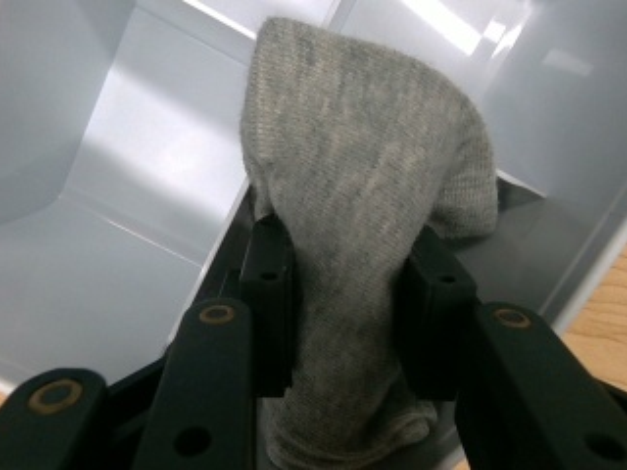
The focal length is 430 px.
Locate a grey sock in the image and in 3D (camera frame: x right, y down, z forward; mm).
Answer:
[359, 196], at (9, -7, 81)

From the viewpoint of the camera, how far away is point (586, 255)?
7.6cm

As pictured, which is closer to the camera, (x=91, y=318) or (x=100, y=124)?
(x=91, y=318)

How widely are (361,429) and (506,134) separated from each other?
0.090 metres

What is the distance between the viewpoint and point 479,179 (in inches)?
3.55

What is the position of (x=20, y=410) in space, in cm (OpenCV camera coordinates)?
(-3.7, 2.2, 5.2)

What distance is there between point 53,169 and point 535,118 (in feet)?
0.466

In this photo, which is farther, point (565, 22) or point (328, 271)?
point (565, 22)

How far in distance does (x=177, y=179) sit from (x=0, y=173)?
0.164 ft

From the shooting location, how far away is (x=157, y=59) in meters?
0.136

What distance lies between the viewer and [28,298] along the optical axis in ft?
0.322

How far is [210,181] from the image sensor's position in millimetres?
145

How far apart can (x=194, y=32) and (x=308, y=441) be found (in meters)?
0.122

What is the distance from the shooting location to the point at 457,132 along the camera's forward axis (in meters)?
0.085

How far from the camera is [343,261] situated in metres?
0.083

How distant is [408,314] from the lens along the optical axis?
0.081 m

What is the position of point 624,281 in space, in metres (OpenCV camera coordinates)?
(0.113, 0.017, 0.157)

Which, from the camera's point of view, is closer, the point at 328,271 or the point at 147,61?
the point at 328,271
